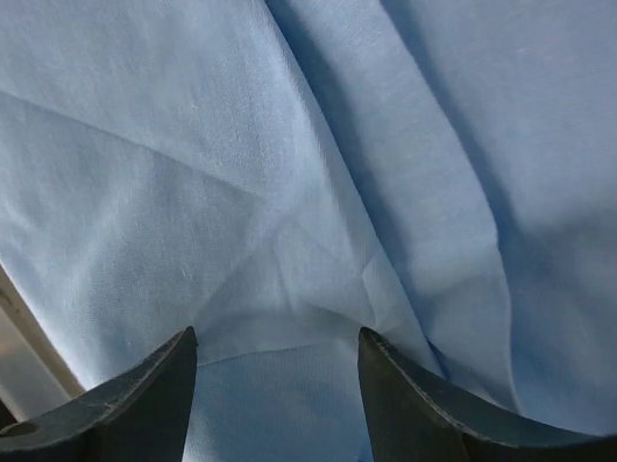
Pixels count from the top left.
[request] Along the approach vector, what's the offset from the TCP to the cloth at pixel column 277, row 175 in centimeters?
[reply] 2
